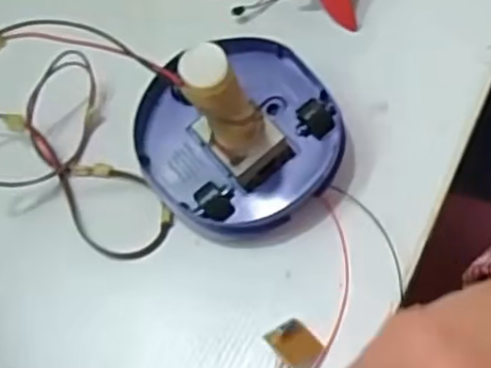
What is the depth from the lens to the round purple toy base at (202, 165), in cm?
36.9
